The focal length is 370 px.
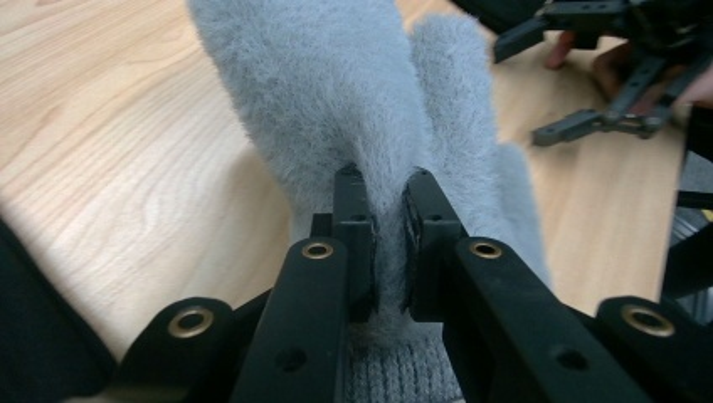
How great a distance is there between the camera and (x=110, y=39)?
0.707 ft

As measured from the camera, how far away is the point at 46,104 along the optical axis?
0.617ft

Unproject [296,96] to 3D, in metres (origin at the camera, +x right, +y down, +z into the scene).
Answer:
(-0.019, -0.034, 0.117)

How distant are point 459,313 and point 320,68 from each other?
8.5cm

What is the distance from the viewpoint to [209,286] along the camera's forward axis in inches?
6.81

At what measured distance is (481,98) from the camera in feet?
0.451

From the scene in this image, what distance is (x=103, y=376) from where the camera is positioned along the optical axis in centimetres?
14.4

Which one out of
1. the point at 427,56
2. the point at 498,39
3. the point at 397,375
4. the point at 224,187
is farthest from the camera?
the point at 498,39

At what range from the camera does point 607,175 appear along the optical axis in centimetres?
28.1

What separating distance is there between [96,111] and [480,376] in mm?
221

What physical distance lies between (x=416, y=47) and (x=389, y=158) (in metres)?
0.059

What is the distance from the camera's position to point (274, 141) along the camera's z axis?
12.1cm

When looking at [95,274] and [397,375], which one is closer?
[397,375]

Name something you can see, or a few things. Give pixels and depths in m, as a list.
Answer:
- grey mitten (337, 101): 0.114 m

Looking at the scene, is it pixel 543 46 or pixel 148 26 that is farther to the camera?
pixel 543 46

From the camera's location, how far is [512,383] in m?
0.051

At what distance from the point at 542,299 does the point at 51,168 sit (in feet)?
0.707

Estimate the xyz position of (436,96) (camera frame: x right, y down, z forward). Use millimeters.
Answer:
(30, -38, 134)
